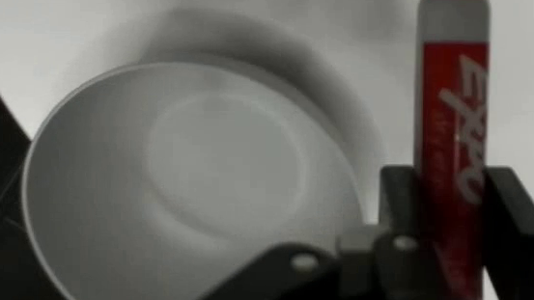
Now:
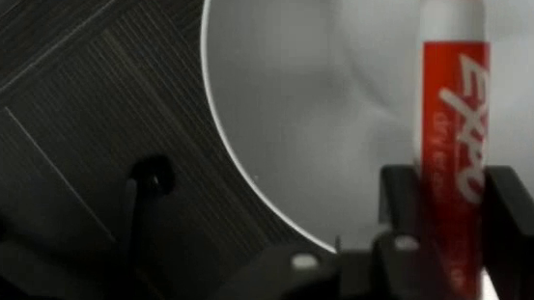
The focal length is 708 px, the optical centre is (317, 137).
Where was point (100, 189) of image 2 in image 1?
hidden
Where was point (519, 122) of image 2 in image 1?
[297, 215]
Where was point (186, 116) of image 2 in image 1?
hidden
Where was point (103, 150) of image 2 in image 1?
hidden
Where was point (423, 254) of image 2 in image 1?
on the gripper
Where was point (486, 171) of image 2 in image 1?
on the gripper
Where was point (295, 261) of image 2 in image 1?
on the gripper
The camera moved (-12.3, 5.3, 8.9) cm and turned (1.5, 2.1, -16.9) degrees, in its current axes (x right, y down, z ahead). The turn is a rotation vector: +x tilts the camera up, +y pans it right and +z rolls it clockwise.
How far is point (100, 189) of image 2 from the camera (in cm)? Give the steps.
Same point in image 1: hidden, so can't triangulate
Estimated depth ≈ 125.2 cm
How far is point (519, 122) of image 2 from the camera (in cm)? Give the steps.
Same point in image 1: (297, 215)
Lens distortion: small
With the camera's turn undone = (297, 215) rotated by (-1.5, -2.1, 16.9) degrees = (247, 221)
Shift in x = 247 - 519 = -272 px
Pixels from centre = 247 - 317 = -70 px
Depth = (focal length · move right - pixels from centre · move ahead) / shift = (708 · (-12.3) - (-70) · 8.9) / (-272) = (-8708.4 - (-623)) / (-272) = -8085.4 / (-272) = 29.7 cm
